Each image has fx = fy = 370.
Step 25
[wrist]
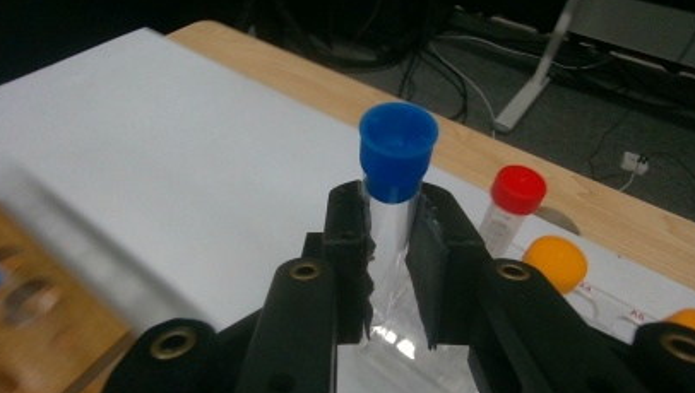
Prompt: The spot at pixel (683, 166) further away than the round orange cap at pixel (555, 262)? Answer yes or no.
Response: Yes

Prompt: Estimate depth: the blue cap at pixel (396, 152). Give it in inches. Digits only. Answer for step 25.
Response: 2.5

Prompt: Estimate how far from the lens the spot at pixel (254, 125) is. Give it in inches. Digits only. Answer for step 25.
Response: 14.7

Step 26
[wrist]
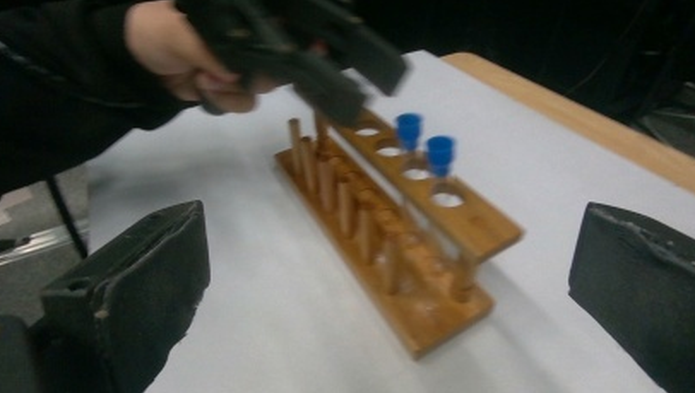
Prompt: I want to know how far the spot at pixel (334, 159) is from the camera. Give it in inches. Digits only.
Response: 14.7

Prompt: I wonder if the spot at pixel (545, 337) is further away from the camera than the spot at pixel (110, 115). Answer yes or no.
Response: No

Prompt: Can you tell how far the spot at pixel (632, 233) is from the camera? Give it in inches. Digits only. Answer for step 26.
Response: 2.7

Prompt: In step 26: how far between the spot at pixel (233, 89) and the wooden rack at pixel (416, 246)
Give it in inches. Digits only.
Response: 7.0

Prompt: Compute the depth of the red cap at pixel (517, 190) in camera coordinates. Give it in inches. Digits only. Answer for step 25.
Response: 6.0

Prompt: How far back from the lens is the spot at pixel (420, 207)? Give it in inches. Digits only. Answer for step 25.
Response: 3.5

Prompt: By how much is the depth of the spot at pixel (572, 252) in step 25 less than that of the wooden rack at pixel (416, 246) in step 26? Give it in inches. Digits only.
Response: 6.0

